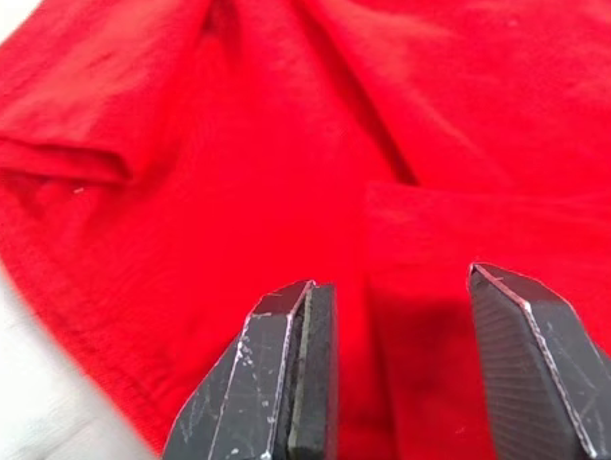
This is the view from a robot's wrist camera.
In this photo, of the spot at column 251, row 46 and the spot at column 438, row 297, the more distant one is the spot at column 251, row 46.
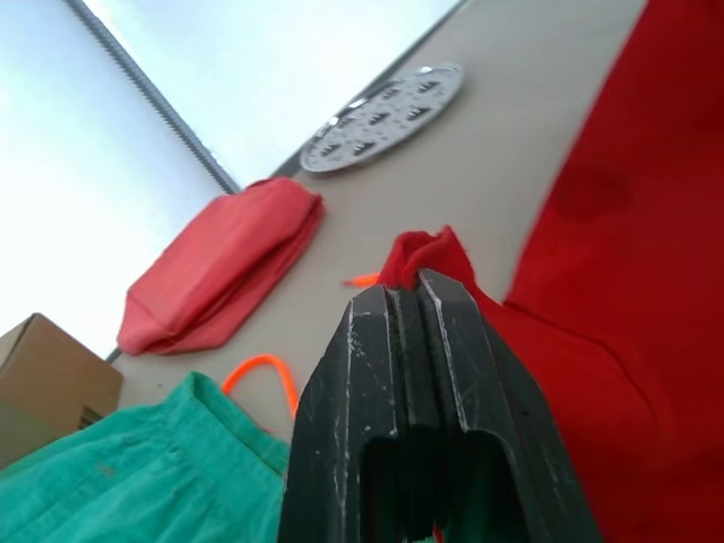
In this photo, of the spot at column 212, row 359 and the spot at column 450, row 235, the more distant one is the spot at column 212, row 359.
